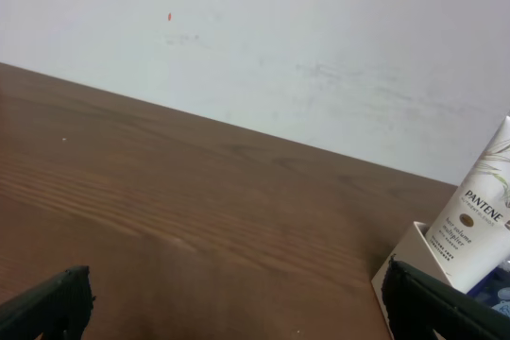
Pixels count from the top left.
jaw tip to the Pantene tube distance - 231 millimeters
